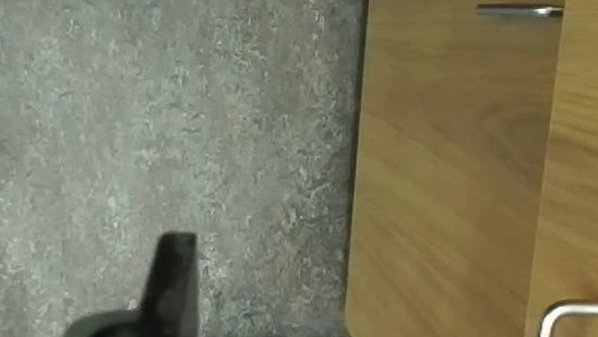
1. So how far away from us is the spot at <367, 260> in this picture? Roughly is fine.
It's about 95 centimeters away.
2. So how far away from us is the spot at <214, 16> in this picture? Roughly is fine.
It's about 106 centimeters away.
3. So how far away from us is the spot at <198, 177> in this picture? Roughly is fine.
It's about 110 centimeters away.
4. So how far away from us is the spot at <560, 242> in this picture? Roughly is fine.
It's about 43 centimeters away.
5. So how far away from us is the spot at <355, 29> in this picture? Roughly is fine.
It's about 109 centimeters away.
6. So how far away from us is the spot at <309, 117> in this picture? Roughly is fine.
It's about 111 centimeters away.
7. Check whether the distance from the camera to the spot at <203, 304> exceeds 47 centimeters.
yep
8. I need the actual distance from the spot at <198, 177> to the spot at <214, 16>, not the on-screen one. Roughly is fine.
Best guess: 22 centimeters.
